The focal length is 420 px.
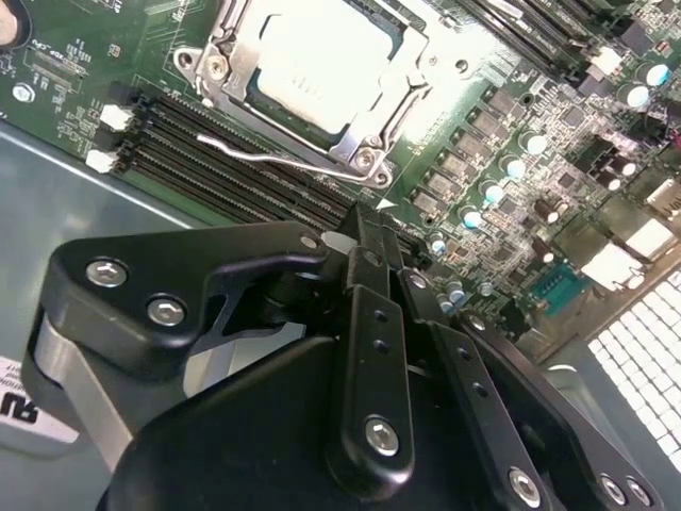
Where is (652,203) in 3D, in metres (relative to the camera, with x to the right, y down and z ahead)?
(0.136, -0.022, 0.181)

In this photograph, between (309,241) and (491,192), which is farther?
(491,192)

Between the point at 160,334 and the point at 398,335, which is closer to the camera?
the point at 160,334

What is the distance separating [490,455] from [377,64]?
0.140 meters

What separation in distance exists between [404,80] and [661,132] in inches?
4.04

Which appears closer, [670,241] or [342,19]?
[342,19]

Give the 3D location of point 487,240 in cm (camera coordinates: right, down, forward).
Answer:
(7.3, -0.7, 20.6)

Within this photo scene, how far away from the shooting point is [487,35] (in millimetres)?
160

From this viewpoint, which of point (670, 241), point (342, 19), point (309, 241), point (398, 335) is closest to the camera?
point (398, 335)

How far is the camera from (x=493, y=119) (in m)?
0.169

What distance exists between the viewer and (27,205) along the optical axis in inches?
7.22

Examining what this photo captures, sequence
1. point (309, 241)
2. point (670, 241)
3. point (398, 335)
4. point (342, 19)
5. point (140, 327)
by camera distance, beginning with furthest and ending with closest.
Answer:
point (670, 241) → point (342, 19) → point (309, 241) → point (398, 335) → point (140, 327)

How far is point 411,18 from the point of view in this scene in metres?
0.156

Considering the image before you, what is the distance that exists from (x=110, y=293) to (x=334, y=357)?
41 millimetres

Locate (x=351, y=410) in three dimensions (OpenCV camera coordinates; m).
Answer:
(0.002, 0.024, 0.064)

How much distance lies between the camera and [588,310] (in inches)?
7.83

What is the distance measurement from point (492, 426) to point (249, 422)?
4.2 centimetres

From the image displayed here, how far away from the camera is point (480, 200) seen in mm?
196

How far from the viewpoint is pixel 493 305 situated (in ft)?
0.746

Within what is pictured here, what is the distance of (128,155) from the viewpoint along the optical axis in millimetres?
174

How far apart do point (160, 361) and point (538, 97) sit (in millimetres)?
173

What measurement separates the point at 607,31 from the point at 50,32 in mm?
207

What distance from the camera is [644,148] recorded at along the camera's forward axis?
0.590ft
